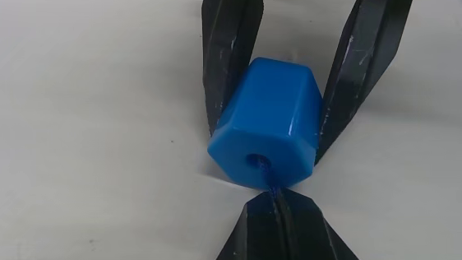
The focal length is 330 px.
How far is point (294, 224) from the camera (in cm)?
7.1
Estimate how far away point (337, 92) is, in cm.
9.5
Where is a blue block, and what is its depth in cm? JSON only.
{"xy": [269, 120], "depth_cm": 9.0}
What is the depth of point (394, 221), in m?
0.100
